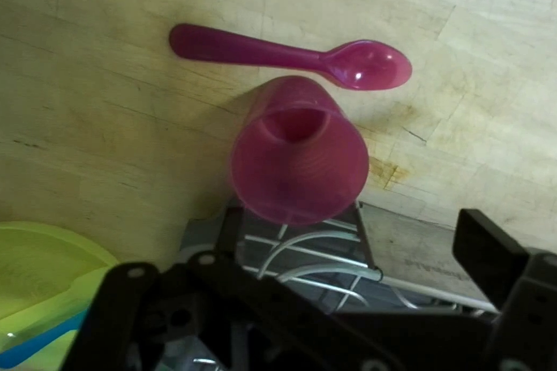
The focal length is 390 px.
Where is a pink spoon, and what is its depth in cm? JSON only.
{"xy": [271, 52], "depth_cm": 26.0}
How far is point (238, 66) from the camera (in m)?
0.267
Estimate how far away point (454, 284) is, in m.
0.222
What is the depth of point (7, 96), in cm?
27.9
